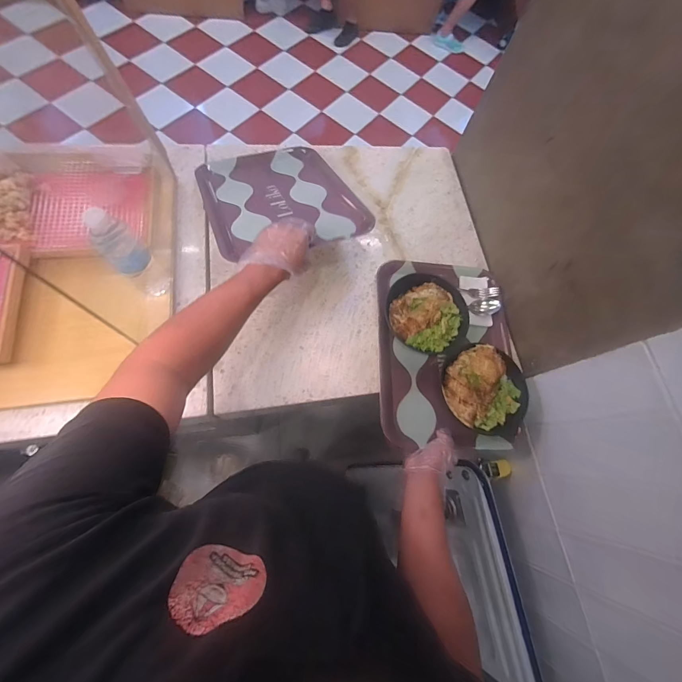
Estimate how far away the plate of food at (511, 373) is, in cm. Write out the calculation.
Edges: (448, 354), (512, 442)
Actual size ≈ 22.9 cm
Size in the image = √((512 - 448)² + (442 - 354)²) = 109 px
Focal length ≈ 320 px
Depth = focal length × actual size / size in the image = 320 × 22.9 / 109 = 67.2 cm
